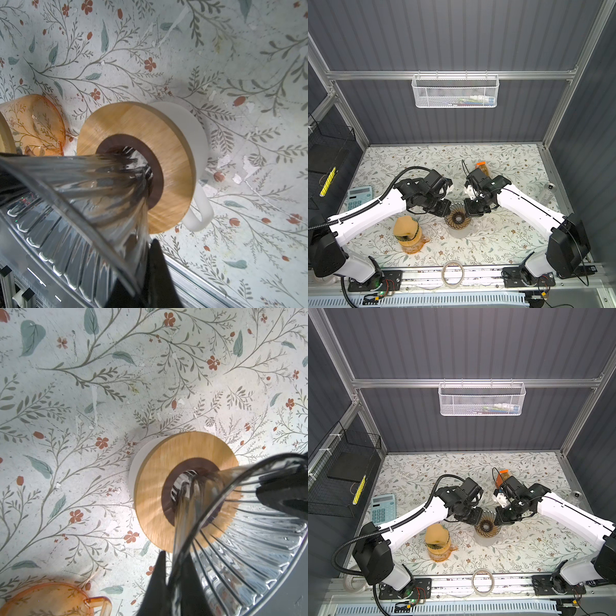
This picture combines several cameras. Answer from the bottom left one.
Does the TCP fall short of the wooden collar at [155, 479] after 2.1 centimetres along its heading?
Yes.
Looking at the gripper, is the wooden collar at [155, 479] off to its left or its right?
Left.
